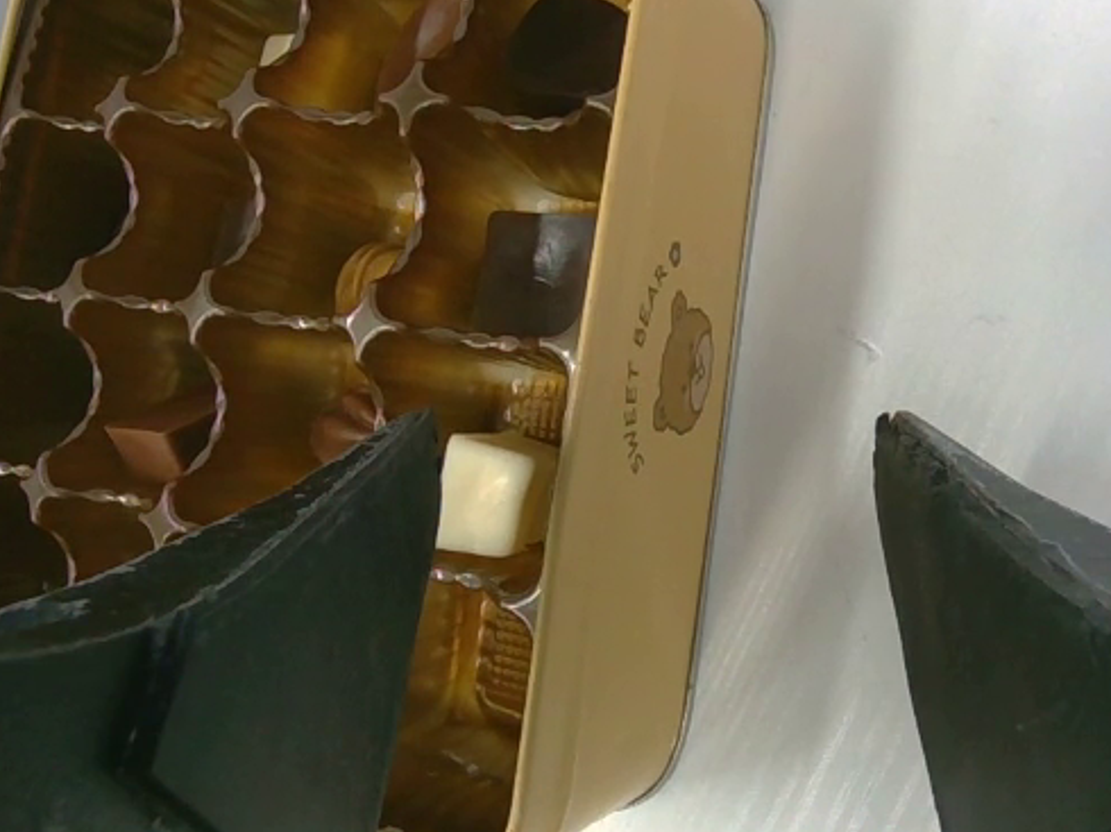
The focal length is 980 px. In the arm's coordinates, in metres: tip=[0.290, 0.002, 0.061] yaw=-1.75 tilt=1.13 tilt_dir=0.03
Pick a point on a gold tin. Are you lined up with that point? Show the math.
Gold tin: at (157, 216)
Going straight down, the gripper lands at: (768, 451)
Offset right in the image: about -0.134 m
Offset up in the image: about 0.055 m
Image right, in the arm's axes = (cos(yaw), sin(yaw)) = (cos(-1.75), sin(-1.75)) = (-0.178, -0.984)
Image up, in the arm's axes = (-sin(yaw), cos(yaw)) = (0.984, -0.178)
Move = offset right * image right + offset up * image up = -0.134 * (-0.178, -0.984) + 0.055 * (0.984, -0.178) = (0.078, 0.122) m
Target = tip + move = (0.290, 0.002) + (0.078, 0.122) = (0.368, 0.124) m
Distance to move = sqrt(0.078^2 + 0.122^2) = 0.145 m
Lined up (within 0.02 m)? 0.145 >= 0.02, so no
